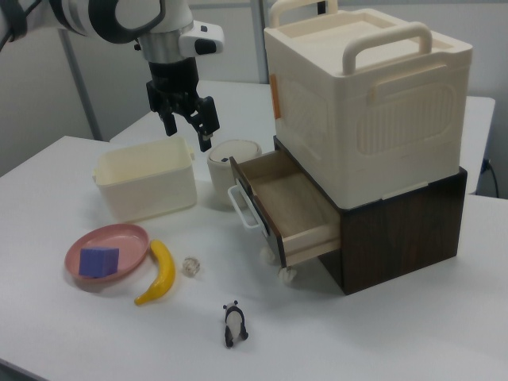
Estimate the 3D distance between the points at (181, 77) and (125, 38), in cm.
13.0
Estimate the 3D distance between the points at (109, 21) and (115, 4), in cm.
2.3
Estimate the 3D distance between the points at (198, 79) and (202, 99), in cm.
3.8
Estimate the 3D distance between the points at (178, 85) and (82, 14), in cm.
18.6
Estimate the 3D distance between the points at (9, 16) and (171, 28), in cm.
21.1
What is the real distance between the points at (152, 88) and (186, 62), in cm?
11.0
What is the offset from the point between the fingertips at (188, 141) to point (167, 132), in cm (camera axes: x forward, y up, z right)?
1.3, 1.9, -4.0
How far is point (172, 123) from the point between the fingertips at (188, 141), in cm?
4.9
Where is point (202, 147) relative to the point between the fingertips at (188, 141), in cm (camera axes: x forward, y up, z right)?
-4.0, -1.4, 2.9
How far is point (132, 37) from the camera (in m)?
0.657
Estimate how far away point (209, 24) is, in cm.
76.9
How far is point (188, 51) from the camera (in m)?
0.730
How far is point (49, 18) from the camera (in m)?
0.676
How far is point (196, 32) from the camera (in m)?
0.727
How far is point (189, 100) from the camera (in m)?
0.785
